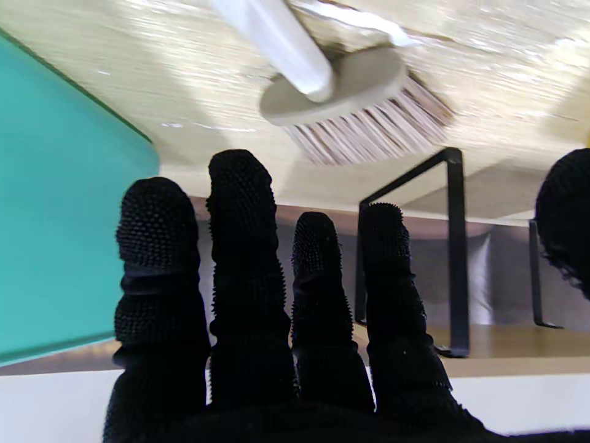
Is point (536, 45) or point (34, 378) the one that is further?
point (34, 378)

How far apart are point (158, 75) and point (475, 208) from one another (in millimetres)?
388

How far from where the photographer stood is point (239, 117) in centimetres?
22.0

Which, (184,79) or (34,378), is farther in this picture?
(34,378)

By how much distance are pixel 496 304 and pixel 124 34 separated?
567mm

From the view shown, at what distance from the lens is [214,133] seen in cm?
24.6

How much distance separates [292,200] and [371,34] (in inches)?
11.52

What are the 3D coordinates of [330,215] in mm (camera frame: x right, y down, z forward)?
(52, -9, 481)

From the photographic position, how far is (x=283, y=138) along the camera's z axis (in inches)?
9.69

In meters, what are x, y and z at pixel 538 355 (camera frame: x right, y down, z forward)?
(0.199, 0.110, 0.267)

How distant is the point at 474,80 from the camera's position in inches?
6.58

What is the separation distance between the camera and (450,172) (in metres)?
0.24

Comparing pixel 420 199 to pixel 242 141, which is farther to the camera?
pixel 420 199

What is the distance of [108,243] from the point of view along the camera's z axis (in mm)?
216

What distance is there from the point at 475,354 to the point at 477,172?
6.02 inches

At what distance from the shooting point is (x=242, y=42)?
0.495 feet

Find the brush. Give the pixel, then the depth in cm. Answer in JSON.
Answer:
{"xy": [337, 99], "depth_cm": 15.2}

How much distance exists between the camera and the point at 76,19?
5.67 inches
